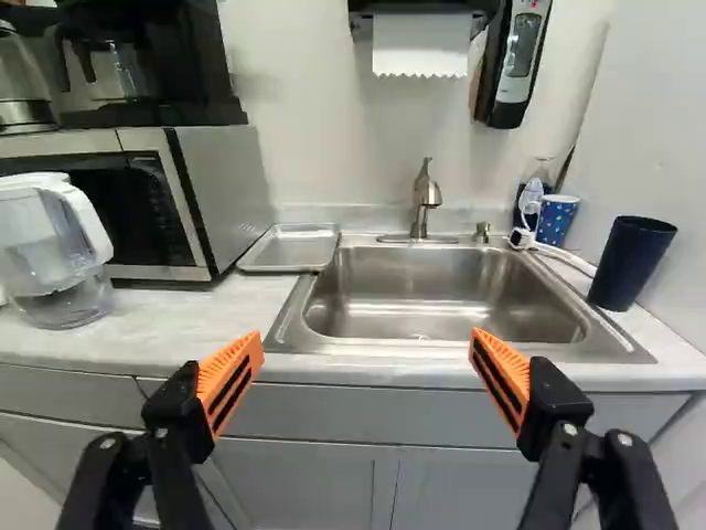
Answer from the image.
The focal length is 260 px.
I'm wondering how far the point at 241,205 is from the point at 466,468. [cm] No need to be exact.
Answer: About 75 cm, straight-line.
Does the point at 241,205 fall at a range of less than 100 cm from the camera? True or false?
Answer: True
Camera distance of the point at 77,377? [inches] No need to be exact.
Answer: The point at 77,377 sits about 17 in away.
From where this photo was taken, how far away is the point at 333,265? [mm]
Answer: About 732 mm from the camera.
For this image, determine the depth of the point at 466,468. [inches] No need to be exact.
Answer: About 20 in.
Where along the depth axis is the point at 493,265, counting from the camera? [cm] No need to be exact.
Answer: Maybe 78 cm.
